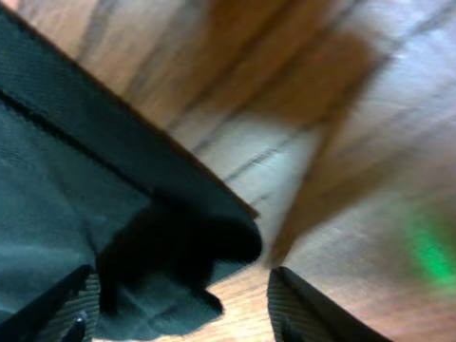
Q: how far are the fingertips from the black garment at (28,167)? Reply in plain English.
It's 2.2 inches.
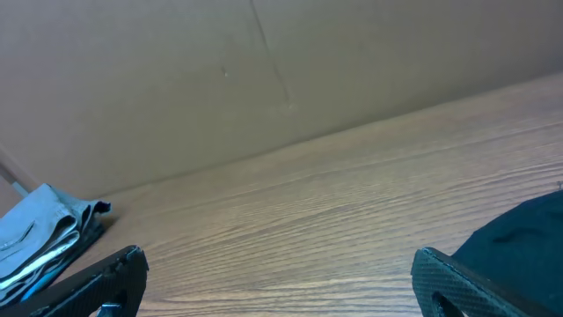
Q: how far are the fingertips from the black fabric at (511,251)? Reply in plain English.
It's 10.3 inches.
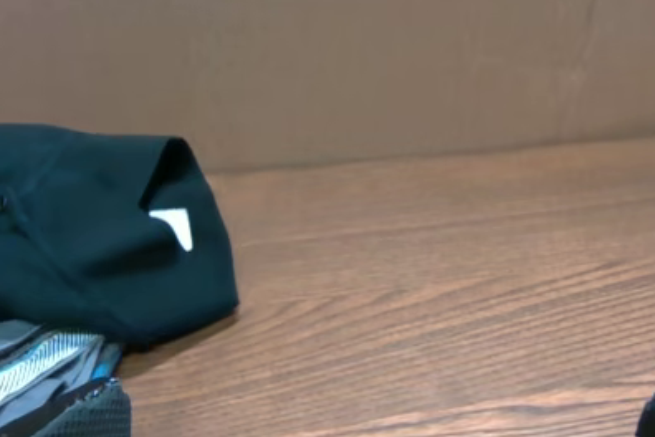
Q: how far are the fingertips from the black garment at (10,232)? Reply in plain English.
It's 11.4 inches.
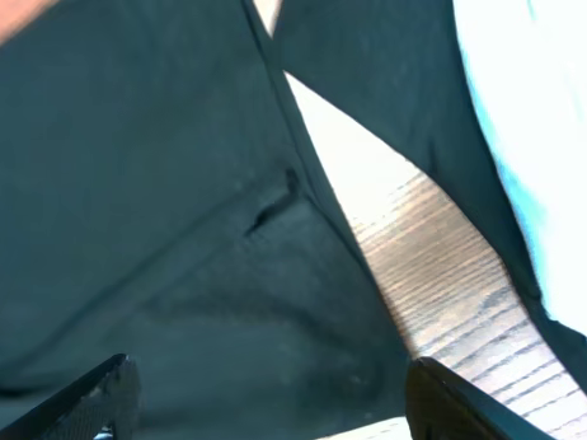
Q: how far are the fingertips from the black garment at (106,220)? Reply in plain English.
It's 8.0 inches.
